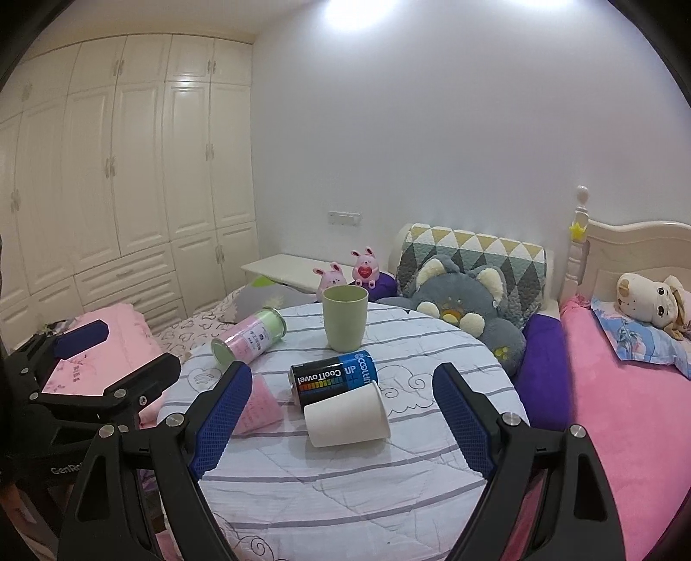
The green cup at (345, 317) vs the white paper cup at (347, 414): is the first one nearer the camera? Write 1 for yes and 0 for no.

0

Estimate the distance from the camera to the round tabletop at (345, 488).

22.7 cm

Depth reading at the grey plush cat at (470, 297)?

90.4 cm

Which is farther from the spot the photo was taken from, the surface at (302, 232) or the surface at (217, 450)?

the surface at (302, 232)

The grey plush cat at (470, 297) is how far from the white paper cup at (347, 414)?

80.2 cm

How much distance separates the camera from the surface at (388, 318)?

57.0 cm

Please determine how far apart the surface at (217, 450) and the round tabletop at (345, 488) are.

21.7 cm

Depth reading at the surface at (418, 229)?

121.8 cm

